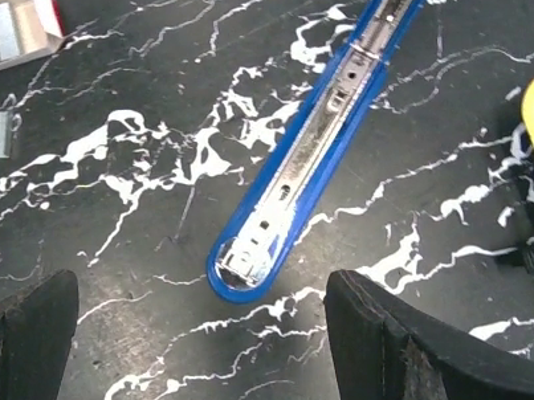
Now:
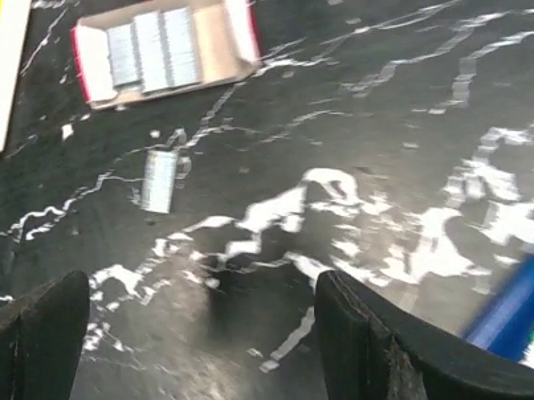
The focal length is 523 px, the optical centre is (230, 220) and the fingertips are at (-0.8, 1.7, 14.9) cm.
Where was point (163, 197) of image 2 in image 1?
[1, 146]
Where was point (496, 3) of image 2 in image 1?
out of view
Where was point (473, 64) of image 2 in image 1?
[220, 24]
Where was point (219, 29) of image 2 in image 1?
[33, 17]
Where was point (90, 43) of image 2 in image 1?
out of view
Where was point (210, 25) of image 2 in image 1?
[25, 14]
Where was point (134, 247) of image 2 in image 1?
out of view
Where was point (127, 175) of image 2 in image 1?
out of view
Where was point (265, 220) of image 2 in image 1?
[81, 153]
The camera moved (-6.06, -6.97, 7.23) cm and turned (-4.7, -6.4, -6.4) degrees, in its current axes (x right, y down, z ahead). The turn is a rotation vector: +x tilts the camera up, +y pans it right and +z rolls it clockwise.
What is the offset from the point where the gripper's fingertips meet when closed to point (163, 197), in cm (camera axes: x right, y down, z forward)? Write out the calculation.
Match in image 1: (1, 146)
Lens distortion: small
Corrected for the turn = (1, 146) rotated by (4.7, 6.4, 6.4) degrees = (76, 84)
Disparity in y = 84 - 197 = -113 px
Pixels from centre = 84 - 220 = -136 px
Depth = (focal length * move down - pixels from centre * move ahead) / disparity = (523 * (-6.97) - (-136) * 7.23) / (-113) = (-3645.31 - (-983.28)) / (-113) = -2662.03 / (-113) = 23.6 cm
Right of the camera = (x - centre x) * depth / focal length = (163 - 230) * 23.6 / 523 = -3.0 cm
Down from the camera = (y - centre y) * depth / focal length = (197 - 220) * 23.6 / 523 = -1.0 cm
Offset = (right, down, depth) - fingertips = (-3.0, -1.0, 23.6) - (-0.8, 1.7, 14.9) = (-2.2, -2.7, 8.7) cm
Between the fingers? no
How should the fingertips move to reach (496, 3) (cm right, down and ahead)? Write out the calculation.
Match in image 1: out of view, so can't triangulate
Depth by eye ≈ 21.6 cm
Right of the camera ≈ 11.1 cm
Down from the camera ≈ -9.1 cm
Offset = (right, down, depth) - fingertips = (11.1, -9.1, 21.6) - (-0.8, 1.7, 14.9) = (11.9, -10.8, 6.7) cm
Between the fingers? no
